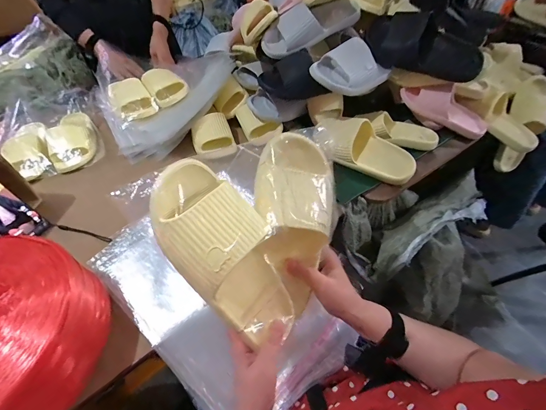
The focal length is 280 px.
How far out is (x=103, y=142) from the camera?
0.789 metres

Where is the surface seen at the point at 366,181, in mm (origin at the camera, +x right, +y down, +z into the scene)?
(224, -56, 666)

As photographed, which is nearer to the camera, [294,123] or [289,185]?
[289,185]

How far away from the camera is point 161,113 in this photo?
77.3cm

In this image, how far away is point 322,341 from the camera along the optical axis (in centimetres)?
50.5

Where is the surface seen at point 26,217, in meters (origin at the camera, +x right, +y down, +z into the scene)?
(-0.519, 0.027, 0.579)

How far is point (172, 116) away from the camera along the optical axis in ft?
2.504

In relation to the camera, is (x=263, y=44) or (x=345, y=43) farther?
(x=263, y=44)

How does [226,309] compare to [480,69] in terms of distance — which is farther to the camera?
[480,69]

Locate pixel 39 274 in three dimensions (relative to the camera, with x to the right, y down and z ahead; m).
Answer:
(-0.345, 0.102, 0.406)

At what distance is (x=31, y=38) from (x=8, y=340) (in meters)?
1.284

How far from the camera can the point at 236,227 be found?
0.295 m

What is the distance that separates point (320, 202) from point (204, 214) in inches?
5.73

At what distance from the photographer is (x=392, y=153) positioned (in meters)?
0.661

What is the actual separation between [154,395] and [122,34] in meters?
1.156

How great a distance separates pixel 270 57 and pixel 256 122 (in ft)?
0.541

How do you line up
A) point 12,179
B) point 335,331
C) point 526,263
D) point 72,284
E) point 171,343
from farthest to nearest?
point 526,263, point 12,179, point 335,331, point 171,343, point 72,284

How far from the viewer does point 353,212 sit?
24.57 inches

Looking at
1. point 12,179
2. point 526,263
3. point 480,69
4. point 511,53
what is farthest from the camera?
point 526,263

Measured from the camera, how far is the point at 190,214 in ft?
0.944

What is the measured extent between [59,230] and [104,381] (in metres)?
0.340

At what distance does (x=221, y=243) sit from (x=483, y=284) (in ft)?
3.613

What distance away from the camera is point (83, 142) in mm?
756
